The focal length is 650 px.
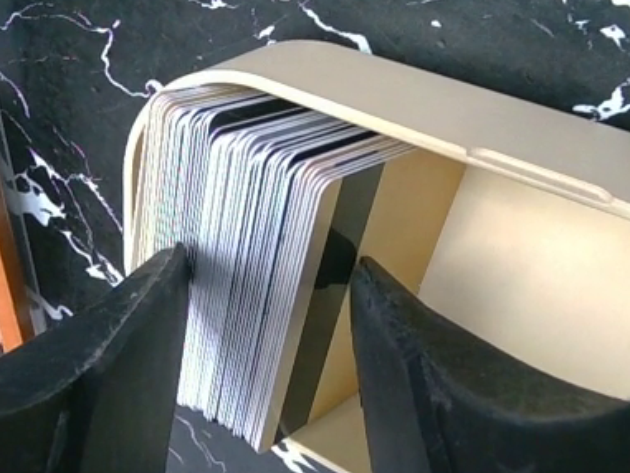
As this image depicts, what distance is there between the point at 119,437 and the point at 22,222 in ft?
0.716

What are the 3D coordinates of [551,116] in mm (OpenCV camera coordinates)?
(51, -26, 142)

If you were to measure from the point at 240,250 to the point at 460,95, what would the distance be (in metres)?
0.060

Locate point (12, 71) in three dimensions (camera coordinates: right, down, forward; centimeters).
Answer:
(-11.5, -6.2, 23.4)

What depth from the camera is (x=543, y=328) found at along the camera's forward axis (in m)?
0.179

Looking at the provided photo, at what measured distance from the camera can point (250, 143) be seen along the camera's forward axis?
128mm

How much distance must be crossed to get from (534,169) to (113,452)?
0.084 m

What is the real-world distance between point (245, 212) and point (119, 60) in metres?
0.102

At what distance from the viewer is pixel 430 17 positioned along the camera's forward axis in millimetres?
153

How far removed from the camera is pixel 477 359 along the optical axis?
0.089 m

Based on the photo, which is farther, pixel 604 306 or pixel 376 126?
pixel 604 306

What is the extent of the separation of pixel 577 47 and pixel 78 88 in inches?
6.37

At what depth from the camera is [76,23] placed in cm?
20.7

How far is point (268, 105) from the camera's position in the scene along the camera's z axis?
0.141m

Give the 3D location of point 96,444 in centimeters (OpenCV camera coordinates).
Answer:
(-2.5, 2.4, 7.4)

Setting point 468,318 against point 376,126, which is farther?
point 468,318

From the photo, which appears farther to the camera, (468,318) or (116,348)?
(468,318)

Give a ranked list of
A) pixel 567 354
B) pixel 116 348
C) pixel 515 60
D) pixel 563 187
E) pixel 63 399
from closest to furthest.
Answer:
pixel 63 399
pixel 116 348
pixel 563 187
pixel 515 60
pixel 567 354

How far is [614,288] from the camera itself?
16.5cm

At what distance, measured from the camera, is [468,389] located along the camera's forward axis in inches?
3.02

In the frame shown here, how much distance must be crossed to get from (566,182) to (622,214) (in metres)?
0.010

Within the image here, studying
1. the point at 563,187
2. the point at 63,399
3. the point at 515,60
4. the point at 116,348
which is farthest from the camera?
the point at 515,60

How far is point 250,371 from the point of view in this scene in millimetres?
150
